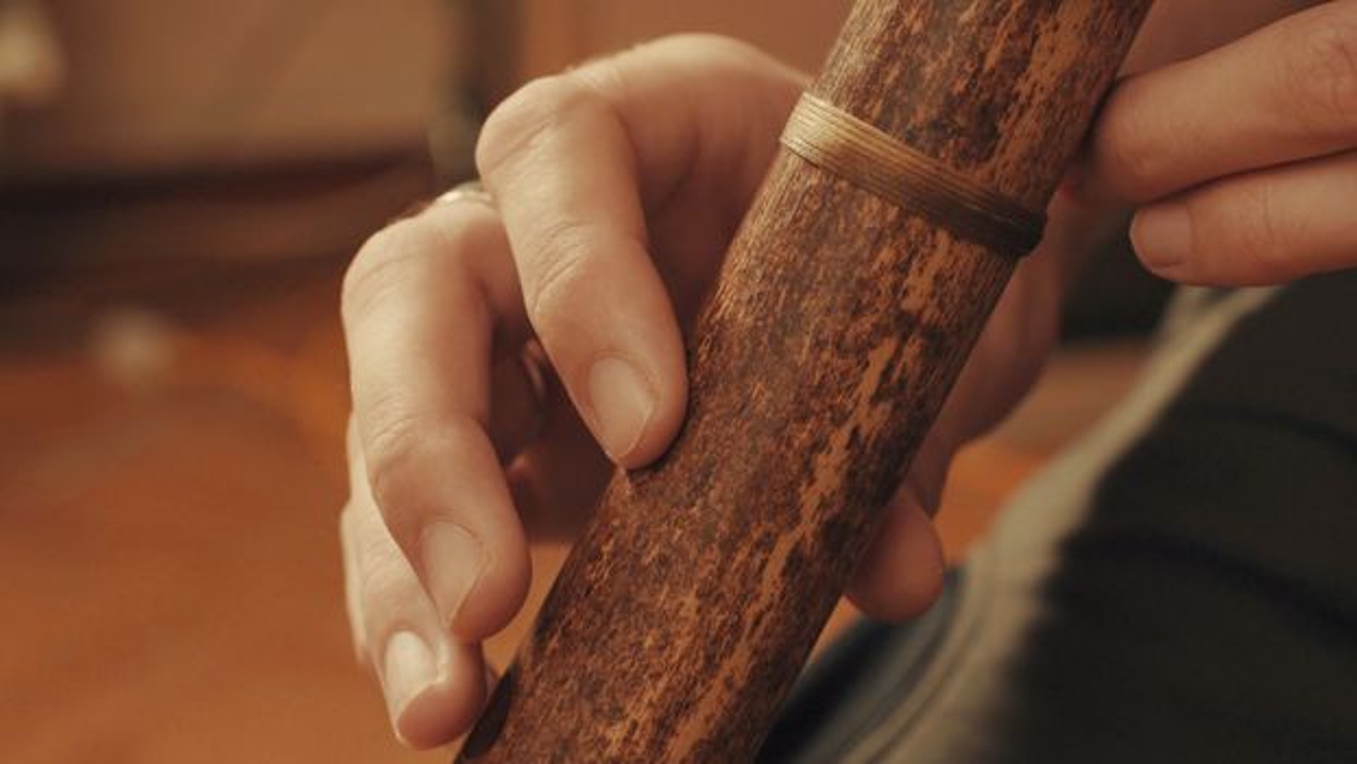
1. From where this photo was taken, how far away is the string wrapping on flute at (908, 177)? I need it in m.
About 0.294m.
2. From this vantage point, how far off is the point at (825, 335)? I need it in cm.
29.8cm from the camera.
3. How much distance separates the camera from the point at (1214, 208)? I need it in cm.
33.5cm or so.
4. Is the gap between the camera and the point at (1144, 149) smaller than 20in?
Yep
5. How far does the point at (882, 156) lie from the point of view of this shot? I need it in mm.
Roughly 295mm from the viewpoint.
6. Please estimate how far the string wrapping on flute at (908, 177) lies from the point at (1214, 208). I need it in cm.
About 6.8cm.
